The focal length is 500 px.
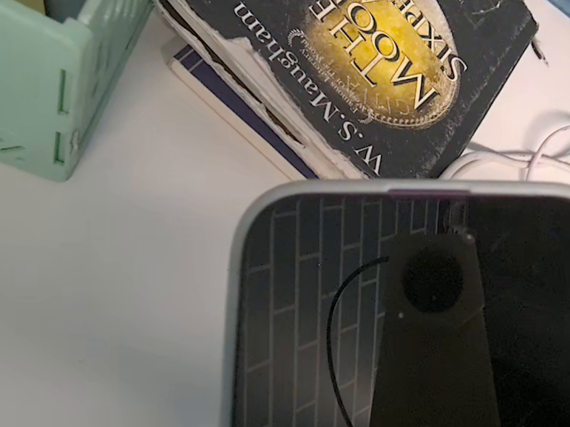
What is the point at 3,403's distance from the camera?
7.55 inches

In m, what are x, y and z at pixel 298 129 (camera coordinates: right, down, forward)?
(0.008, -0.035, 0.232)

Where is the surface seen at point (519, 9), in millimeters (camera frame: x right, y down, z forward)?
(164, -135, 317)

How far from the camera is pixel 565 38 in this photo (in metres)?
0.386

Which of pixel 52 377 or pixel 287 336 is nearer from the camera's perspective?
pixel 287 336

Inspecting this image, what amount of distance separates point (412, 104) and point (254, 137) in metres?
0.083

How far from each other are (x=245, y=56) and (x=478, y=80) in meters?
0.143

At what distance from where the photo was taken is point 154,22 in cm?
25.0

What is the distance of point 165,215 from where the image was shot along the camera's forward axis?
0.743 ft

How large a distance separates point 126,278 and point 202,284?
0.027 meters

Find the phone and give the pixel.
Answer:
(426, 335)

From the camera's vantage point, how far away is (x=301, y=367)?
0.319 feet

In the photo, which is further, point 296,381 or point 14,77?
point 14,77

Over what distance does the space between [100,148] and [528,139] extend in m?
0.267

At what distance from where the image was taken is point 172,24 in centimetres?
23.4

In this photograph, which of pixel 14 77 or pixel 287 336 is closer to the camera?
pixel 287 336

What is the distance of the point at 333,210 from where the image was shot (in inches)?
3.96

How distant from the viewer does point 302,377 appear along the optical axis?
97 mm
